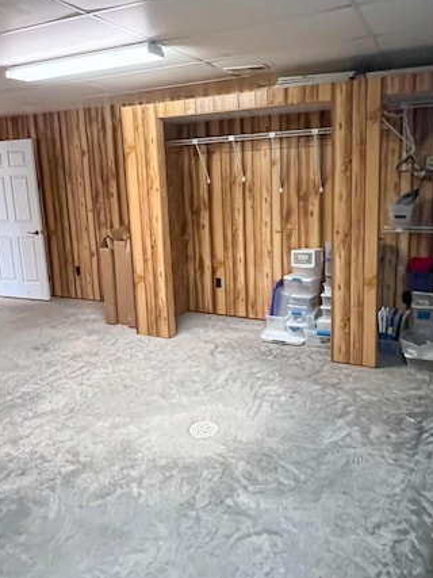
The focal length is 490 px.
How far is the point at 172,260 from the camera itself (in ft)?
16.3

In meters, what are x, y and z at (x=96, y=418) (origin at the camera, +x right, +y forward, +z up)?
(-0.80, 3.35, -0.86)

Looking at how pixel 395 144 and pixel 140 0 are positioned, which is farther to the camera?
pixel 395 144

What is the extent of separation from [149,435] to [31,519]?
2.78 ft

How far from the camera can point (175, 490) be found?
257 cm

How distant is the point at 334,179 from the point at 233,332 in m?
1.88

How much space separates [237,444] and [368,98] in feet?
8.60

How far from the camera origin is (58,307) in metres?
6.17

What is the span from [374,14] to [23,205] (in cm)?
498

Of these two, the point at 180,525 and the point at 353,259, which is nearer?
the point at 180,525

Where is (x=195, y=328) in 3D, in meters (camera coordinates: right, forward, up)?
(-0.21, 5.10, -0.39)

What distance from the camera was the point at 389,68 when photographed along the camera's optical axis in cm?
408

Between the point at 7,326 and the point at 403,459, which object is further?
the point at 7,326

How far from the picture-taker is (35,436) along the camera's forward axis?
318 centimetres

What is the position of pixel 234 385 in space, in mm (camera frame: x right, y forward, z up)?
(144, 3727, -716)

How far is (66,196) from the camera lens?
6.24 meters

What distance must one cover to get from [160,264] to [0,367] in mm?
1664

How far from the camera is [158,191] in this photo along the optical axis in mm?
4576

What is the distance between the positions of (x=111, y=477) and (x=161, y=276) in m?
2.37

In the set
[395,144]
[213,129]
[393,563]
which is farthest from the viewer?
[213,129]

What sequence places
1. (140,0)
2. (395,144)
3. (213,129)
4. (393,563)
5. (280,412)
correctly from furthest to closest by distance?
1. (213,129)
2. (395,144)
3. (280,412)
4. (140,0)
5. (393,563)

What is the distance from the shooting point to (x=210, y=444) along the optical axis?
2966 mm

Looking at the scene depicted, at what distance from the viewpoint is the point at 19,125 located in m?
6.40
